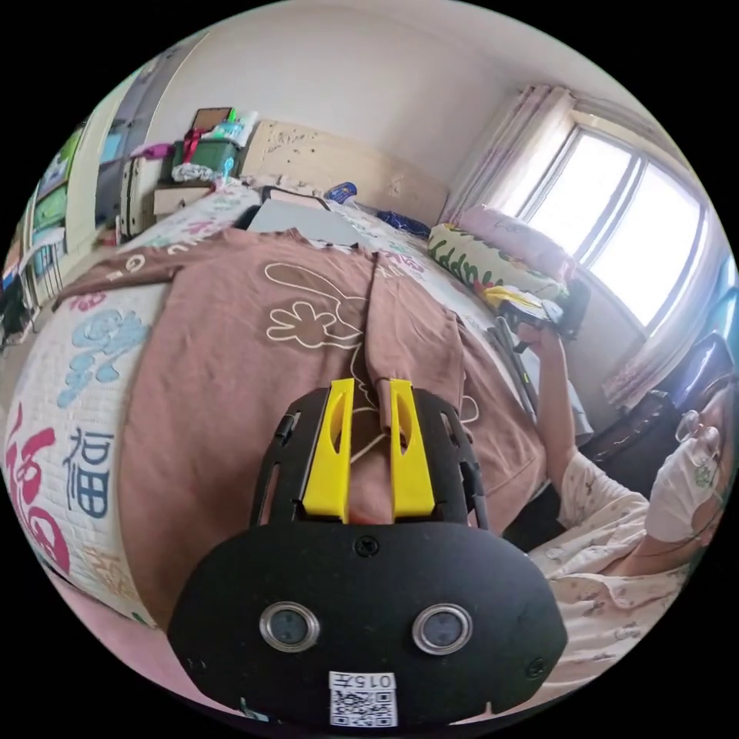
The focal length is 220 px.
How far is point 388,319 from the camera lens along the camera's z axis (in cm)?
49.2

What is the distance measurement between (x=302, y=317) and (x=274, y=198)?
5.431 feet

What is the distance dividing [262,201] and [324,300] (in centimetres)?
139.2

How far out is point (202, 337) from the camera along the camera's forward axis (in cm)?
27.1

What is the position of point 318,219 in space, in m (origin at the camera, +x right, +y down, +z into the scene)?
(-0.325, -0.916, 1.038)

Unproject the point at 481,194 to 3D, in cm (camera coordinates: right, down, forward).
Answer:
(117.7, -200.2, 168.0)

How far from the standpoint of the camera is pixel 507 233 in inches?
47.70

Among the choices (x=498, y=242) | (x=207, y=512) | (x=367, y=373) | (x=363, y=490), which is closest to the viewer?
(x=207, y=512)

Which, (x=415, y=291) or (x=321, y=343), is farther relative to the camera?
(x=415, y=291)

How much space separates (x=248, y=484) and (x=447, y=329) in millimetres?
589

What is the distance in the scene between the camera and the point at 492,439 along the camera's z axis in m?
0.370

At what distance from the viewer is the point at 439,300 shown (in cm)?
84.7

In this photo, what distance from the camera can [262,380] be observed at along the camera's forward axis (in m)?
0.275

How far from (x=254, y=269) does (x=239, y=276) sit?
0.172 feet

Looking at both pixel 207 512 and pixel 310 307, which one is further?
pixel 310 307

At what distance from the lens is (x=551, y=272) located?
101.2 cm

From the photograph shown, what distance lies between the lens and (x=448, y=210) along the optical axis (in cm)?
219.1

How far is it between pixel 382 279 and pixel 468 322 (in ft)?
1.356

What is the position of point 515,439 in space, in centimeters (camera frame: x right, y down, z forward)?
(30.2, 13.4, 39.4)

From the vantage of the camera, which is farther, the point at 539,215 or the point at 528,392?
the point at 539,215

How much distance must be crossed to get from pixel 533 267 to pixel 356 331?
1.417m

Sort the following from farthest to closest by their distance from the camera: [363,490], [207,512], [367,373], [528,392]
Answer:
[528,392] > [367,373] > [363,490] > [207,512]

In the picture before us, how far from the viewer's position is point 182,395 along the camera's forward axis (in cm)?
20.9
